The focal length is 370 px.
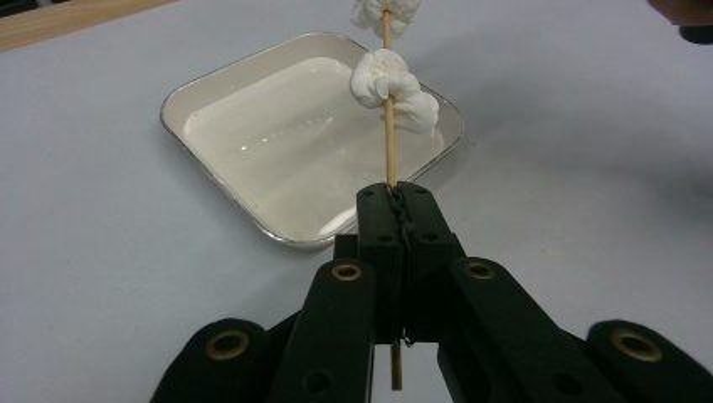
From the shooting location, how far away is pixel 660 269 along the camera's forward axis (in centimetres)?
20.2

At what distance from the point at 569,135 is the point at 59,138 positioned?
343mm

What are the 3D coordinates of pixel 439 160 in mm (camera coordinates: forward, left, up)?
(227, -51, 26)

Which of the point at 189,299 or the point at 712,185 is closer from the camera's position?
the point at 189,299

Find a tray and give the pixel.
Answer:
(256,215)

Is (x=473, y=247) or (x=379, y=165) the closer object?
(x=473, y=247)

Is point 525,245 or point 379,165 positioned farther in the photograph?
point 379,165

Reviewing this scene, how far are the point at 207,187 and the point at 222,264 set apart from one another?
0.053m

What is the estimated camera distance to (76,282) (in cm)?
17.6

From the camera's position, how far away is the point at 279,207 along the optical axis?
0.207m

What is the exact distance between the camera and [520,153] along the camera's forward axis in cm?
24.8

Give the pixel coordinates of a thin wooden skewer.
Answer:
(389, 143)

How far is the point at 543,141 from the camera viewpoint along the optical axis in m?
0.257

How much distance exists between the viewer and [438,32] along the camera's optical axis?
332 mm

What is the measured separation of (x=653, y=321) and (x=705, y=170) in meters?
0.140

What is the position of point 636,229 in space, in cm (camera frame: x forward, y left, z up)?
(21.7, -16.8, -1.6)

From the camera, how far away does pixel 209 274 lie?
18.3cm

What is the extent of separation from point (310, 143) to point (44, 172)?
0.156m

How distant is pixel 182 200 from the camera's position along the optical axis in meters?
0.207
